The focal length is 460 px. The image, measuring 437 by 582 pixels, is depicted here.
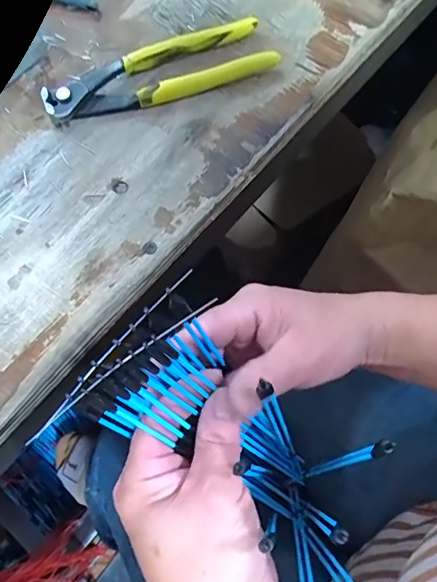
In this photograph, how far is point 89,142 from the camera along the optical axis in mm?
318

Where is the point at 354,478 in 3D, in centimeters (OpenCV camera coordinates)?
(10.1, 13.9, 34.4)

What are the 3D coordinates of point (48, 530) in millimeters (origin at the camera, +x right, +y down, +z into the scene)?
(-290, 408, 791)

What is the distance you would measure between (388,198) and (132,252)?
299mm

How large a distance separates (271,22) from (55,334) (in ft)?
0.942

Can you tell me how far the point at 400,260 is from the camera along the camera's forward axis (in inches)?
21.00

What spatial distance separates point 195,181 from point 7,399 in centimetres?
17.1

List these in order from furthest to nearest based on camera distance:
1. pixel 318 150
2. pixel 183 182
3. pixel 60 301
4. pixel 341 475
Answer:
pixel 318 150, pixel 341 475, pixel 183 182, pixel 60 301

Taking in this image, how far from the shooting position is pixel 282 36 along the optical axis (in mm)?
358

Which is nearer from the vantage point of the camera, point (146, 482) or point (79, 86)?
point (146, 482)

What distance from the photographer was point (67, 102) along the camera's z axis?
0.316 m

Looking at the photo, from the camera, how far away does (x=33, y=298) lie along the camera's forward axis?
0.274 meters

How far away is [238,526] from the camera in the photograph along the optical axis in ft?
0.643

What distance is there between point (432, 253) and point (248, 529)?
1.369 feet

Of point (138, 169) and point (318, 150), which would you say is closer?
point (138, 169)

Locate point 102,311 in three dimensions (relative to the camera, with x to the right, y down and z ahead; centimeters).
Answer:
(-6.8, 1.2, 27.2)

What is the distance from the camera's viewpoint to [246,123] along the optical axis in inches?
12.65

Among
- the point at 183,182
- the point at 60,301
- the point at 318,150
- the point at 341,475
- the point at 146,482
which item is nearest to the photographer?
the point at 146,482

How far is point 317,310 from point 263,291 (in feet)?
0.110

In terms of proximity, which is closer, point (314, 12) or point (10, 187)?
point (10, 187)

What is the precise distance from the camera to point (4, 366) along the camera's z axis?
25.7cm

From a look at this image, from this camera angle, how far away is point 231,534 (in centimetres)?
19.4

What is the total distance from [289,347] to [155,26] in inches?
11.01
